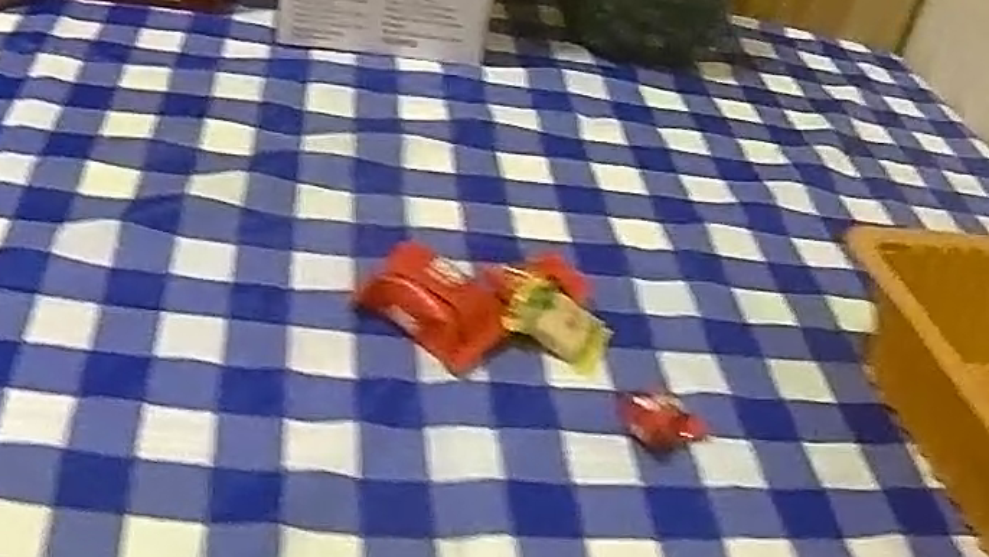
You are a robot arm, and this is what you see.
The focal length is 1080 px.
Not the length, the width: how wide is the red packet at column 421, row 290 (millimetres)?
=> I'd estimate 38 mm.
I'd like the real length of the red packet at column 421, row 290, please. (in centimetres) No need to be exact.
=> It measures roughly 6 cm.
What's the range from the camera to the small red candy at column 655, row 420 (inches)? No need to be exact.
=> About 17 in.
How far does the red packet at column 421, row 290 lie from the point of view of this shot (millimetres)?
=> Maybe 450 mm.
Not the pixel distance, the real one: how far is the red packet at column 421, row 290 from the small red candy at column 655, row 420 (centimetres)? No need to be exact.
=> 11 cm or so.
